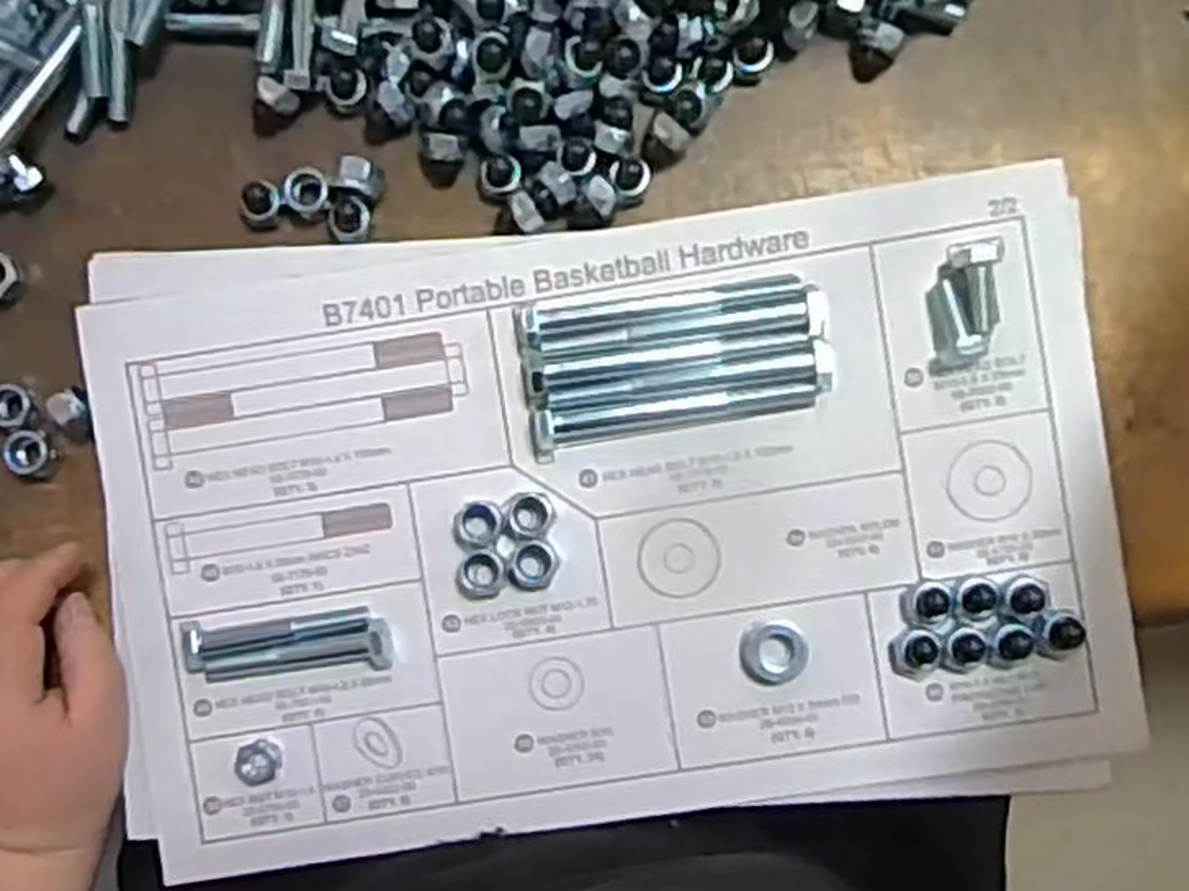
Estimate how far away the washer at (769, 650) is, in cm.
40.5
